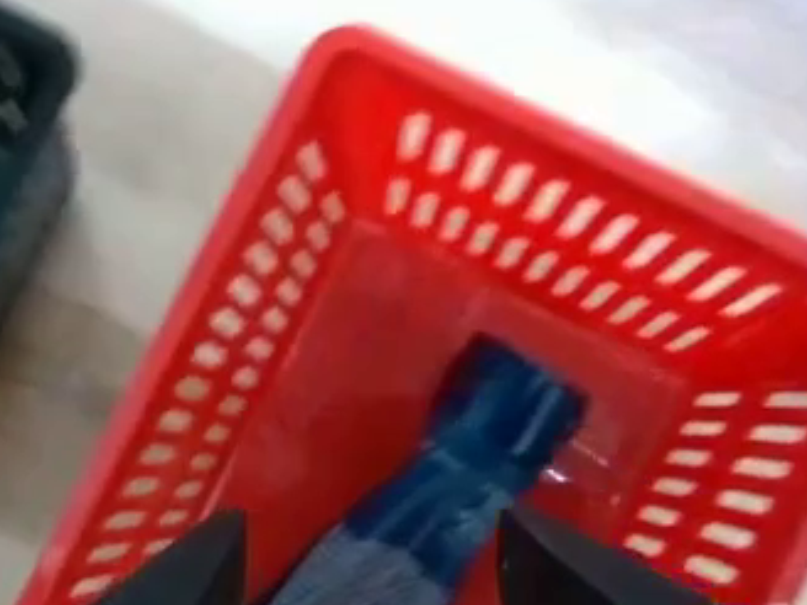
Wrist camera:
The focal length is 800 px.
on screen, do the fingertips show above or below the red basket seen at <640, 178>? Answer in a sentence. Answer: In the picture, the fingertips are below the red basket seen at <640, 178>.
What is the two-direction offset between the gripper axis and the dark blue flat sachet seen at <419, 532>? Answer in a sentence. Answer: You'd move 1.2 centimeters right and 2.9 centimeters down.
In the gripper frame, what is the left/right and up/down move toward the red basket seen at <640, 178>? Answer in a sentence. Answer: It needs 4.3 centimeters right and 4.6 centimeters up.
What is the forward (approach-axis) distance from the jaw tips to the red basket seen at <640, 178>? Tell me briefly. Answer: About 4.1 centimeters.
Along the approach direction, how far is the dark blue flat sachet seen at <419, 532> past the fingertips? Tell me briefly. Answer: Looks like 5.8 centimeters.
